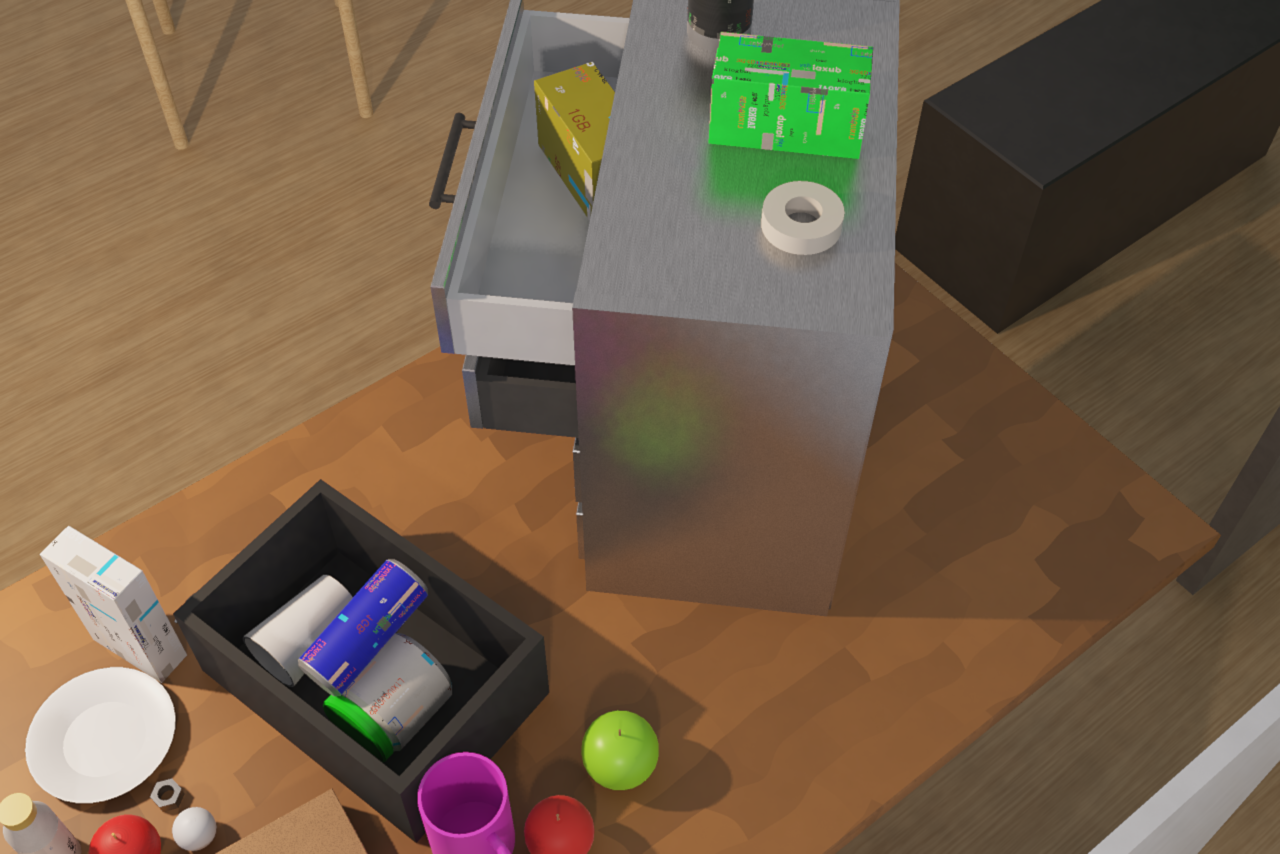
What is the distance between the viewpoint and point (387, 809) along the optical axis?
4.450 feet

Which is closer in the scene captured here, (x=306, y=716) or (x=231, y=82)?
(x=306, y=716)

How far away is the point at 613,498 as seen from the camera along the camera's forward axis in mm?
1394

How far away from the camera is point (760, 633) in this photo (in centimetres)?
151.3

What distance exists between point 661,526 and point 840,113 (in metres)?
0.44

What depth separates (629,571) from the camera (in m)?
1.50

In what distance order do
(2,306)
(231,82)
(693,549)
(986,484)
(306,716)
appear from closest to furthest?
(306,716)
(693,549)
(986,484)
(2,306)
(231,82)

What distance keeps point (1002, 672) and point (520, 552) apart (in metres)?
0.53

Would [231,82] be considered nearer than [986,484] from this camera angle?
No

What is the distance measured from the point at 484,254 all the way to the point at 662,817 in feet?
1.86

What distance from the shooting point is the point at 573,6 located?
321.8cm

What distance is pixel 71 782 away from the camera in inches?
55.11

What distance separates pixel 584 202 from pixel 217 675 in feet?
1.98

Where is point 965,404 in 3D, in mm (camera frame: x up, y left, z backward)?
(27, -385, -1697)

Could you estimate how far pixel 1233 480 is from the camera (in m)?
2.46

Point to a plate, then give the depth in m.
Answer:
(100,735), 1.436 m

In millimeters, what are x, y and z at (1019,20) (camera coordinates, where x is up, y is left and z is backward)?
(905, -845, -3195)

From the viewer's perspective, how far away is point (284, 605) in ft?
4.81

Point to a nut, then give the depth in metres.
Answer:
(162, 790), 1.400 metres
